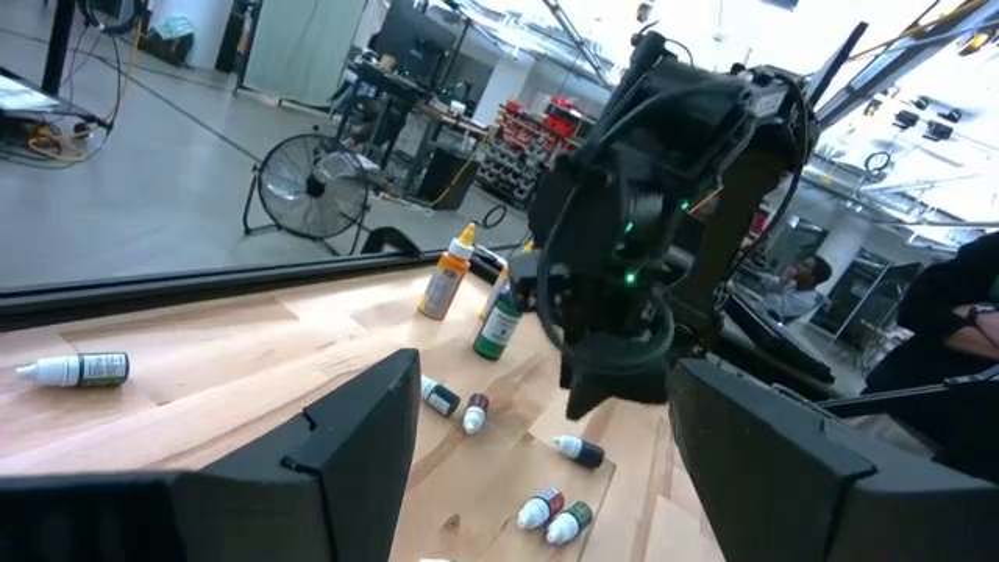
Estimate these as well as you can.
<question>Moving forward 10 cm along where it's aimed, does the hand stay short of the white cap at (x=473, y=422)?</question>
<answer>Yes.</answer>
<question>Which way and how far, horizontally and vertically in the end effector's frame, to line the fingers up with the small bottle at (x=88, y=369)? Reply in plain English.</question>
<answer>To line the gripper up with the small bottle at (x=88, y=369) in its own frame, it should move 25.8 cm to the left and 9.2 cm down.</answer>
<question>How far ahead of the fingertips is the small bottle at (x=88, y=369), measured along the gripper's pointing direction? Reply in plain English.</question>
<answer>The small bottle at (x=88, y=369) is 16.6 cm ahead.</answer>
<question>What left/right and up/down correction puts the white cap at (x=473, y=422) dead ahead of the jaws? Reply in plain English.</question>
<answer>Shift 3.7 cm to the left and 19.8 cm down.</answer>
